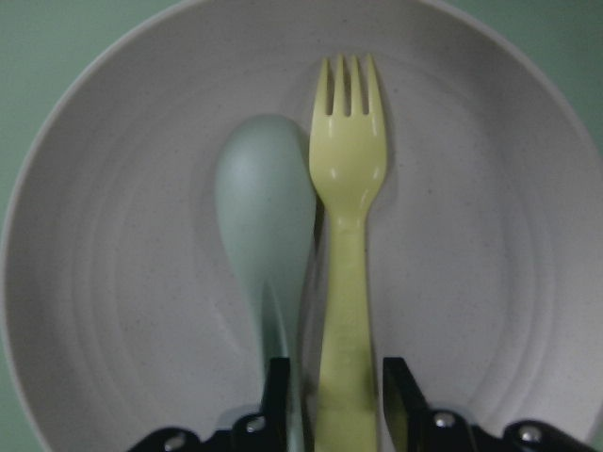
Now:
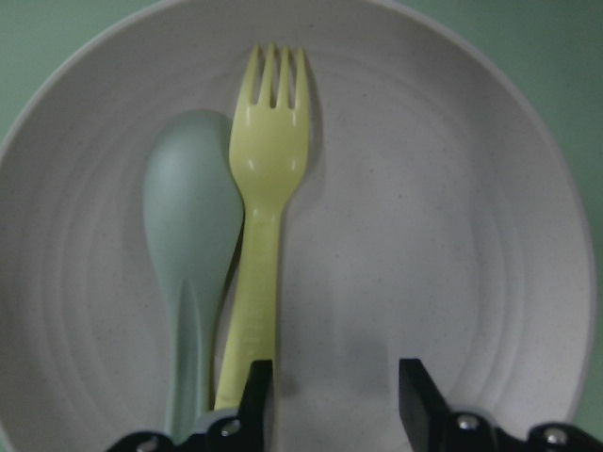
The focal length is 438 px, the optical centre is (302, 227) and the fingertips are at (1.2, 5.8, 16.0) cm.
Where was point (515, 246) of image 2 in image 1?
[546, 241]
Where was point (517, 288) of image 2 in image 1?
[547, 284]
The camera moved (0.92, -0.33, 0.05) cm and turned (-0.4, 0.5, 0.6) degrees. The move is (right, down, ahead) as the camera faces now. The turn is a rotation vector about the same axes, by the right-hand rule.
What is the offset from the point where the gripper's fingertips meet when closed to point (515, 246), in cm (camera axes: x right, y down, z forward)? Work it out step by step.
Match in image 1: (546, 241)
Lens distortion: small
Without the rotation = (546, 241) rotated by (0.4, -0.5, -0.6) degrees = (541, 235)
Shift in x = 541 − 515 = 26 px
Pixels from centre = 541 − 302 = 239 px
Depth = (focal length × move right − pixels from centre × move ahead) / shift = (438 × 0.92 − 239 × 0.05) / 26 = (402.96 − 11.95) / 26 = 391.01 / 26 = 15.0 cm
Right of the camera = (x − centre x) × depth / focal length = (515 − 302) × 15.0 / 438 = 7.3 cm
Down from the camera = (y − centre y) × depth / focal length = (246 − 227) × 15.0 / 438 = 0.7 cm
From the fingertips = (right, down, depth) − fingertips = (7.3, 0.7, 15.0) − (1.2, 5.8, 16.0) = (6.1, -5.1, -1.0) cm
If I closed now, would that point be between the fingertips? no
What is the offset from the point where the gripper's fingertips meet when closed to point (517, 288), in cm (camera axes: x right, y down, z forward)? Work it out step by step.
Match in image 1: (547, 284)
Lens distortion: small
Without the rotation = (547, 284) rotated by (0.4, -0.5, -0.6) degrees = (542, 278)
Shift in x = 542 − 517 = 25 px
Pixels from centre = 542 − 302 = 240 px
Depth = (focal length × move right − pixels from centre × move ahead) / shift = (438 × 0.92 − 240 × 0.05) / 25 = (402.96 − 12) / 25 = 390.96 / 25 = 15.6 cm
Right of the camera = (x − centre x) × depth / focal length = (517 − 302) × 15.6 / 438 = 7.7 cm
Down from the camera = (y − centre y) × depth / focal length = (288 − 227) × 15.6 / 438 = 2.2 cm
From the fingertips = (right, down, depth) − fingertips = (7.7, 2.2, 15.6) − (1.2, 5.8, 16.0) = (6.5, -3.6, -0.4) cm
If I closed now, would that point be between the fingertips? no
